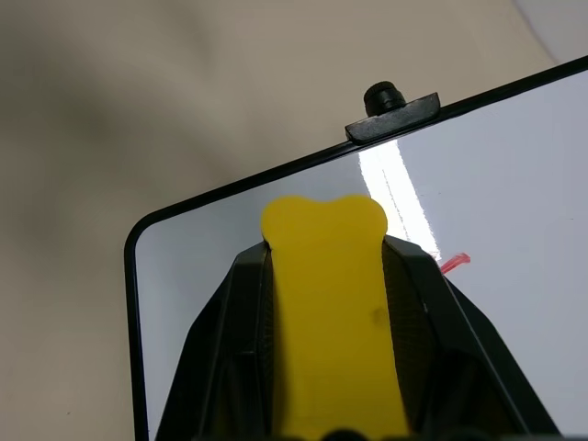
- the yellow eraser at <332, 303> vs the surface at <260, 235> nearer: The yellow eraser at <332, 303>
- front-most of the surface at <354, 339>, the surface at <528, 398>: The surface at <528, 398>
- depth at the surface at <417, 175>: 4 inches
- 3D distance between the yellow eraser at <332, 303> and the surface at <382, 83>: 3 inches
